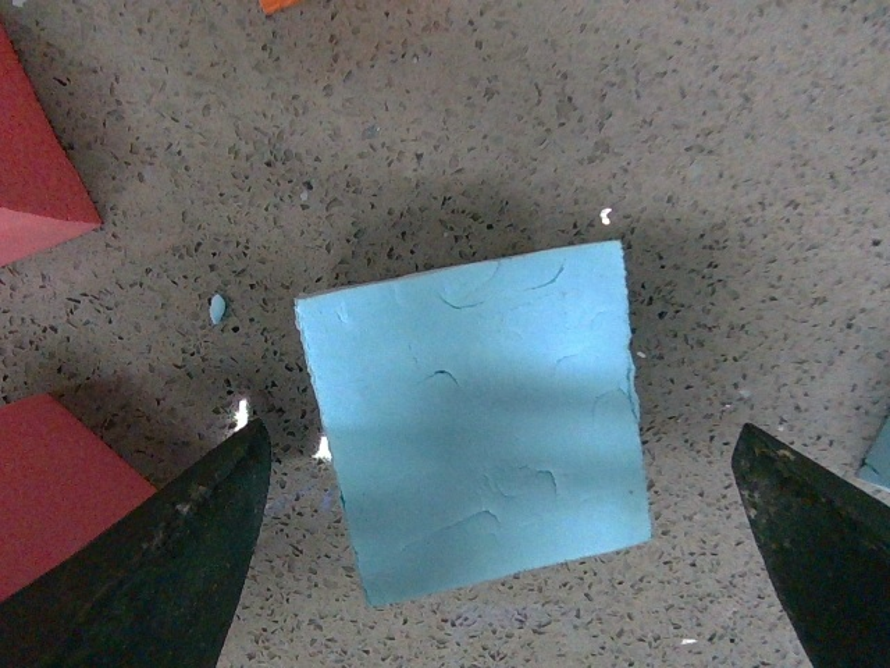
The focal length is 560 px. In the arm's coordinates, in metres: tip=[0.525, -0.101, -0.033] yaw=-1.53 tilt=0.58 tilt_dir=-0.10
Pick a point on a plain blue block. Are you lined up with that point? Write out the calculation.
Plain blue block: at (474, 383)
Spot straight below the gripper: (500, 443)
Gap right in the picture ≈ -0.006 m
Gap up in the picture ≈ 0.010 m
Picture right, in the arm's axes = (cos(yaw), sin(yaw)) = (cos(-1.53), sin(-1.53)) = (0.041, -0.999)
Picture up, in the arm's axes = (-sin(yaw), cos(yaw)) = (0.999, 0.041)
Move = gap right × picture right + gap up × picture up = -0.006 × (0.041, -0.999) + 0.010 × (0.999, 0.041) = (0.010, 0.006) m
Target = tip + move = (0.525, -0.101) + (0.010, 0.006) = (0.535, -0.095) m
Length of the move = √(0.010² + 0.006²) = 0.012 m
Lined up (within 0.02 m)? 0.012 < 0.02, so yes
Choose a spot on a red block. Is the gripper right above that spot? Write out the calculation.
Red block: at (66, 487)
Spot straight below the gripper: (500, 443)
Gap right in the picture ≈ -0.090 m
Gap up in the picture ≈ -0.014 m
Picture right, in the arm's axes = (cos(yaw), sin(yaw)) = (cos(-1.53), sin(-1.53)) = (0.041, -0.999)
Picture up, in the arm's axes = (-sin(yaw), cos(yaw)) = (0.999, 0.041)
Move = gap right × picture right + gap up × picture up = -0.090 × (0.041, -0.999) + (-0.014) × (0.999, 0.041) = (-0.018, 0.089) m
Target = tip + move = (0.525, -0.101) + (-0.018, 0.089) = (0.507, -0.012) m
Length of the move = √((-0.018)² + 0.089²) = 0.091 m
Lined up (within 0.02 m)? 0.091 ≥ 0.02, so no
